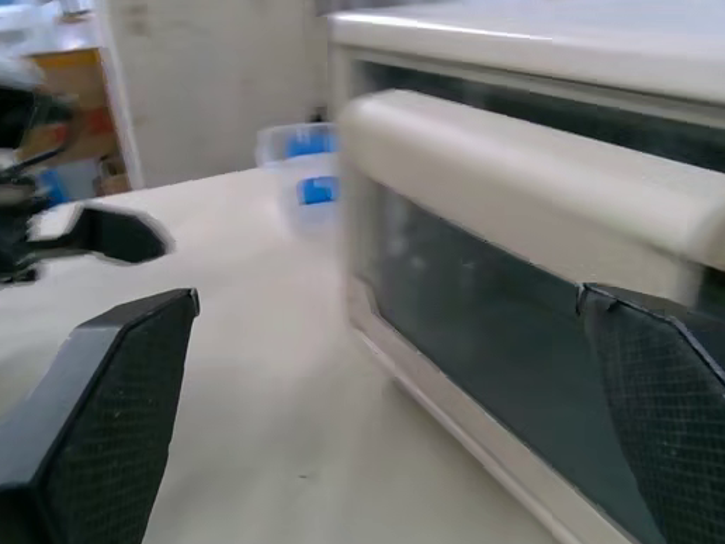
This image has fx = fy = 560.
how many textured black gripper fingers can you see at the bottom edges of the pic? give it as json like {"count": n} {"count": 2}
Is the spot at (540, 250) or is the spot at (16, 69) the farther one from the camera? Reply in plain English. The spot at (16, 69), it's more distant.
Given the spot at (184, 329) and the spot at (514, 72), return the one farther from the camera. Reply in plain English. The spot at (514, 72) is further.
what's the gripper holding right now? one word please nothing
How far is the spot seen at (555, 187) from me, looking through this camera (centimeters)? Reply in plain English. That's 14.3 centimetres.
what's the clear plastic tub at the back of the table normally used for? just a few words storing small things
